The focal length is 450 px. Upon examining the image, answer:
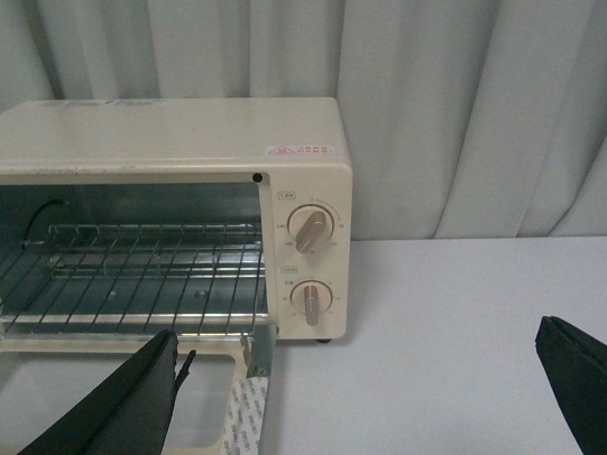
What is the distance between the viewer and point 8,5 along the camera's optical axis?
0.446 meters

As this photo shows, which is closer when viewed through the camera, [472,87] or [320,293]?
[320,293]

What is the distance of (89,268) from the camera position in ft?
1.596

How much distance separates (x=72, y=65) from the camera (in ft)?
1.627

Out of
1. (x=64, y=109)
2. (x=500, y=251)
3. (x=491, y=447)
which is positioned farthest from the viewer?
(x=500, y=251)

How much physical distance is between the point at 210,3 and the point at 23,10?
19.7 cm

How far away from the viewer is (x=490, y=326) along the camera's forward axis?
477 millimetres

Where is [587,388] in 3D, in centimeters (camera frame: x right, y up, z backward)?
(5.4, -3.1, -8.4)

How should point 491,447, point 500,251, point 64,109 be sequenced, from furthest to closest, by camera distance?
point 500,251 → point 64,109 → point 491,447

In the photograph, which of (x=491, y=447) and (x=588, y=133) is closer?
(x=491, y=447)

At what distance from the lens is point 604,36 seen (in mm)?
477

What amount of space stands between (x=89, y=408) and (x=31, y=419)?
0.376m

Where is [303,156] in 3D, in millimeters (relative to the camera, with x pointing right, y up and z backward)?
(0, 54, -343)

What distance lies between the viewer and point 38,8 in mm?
471

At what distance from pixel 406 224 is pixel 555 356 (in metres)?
0.525

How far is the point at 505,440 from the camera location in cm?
35.8

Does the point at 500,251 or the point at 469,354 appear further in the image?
the point at 500,251

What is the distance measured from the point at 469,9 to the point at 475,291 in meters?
0.313

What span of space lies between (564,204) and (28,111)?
65.6cm

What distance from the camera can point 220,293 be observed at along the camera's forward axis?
458 mm

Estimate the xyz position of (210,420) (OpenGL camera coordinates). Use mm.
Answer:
(-78, -162, -371)

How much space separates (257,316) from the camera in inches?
16.27

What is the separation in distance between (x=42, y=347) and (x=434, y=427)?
36.3 cm
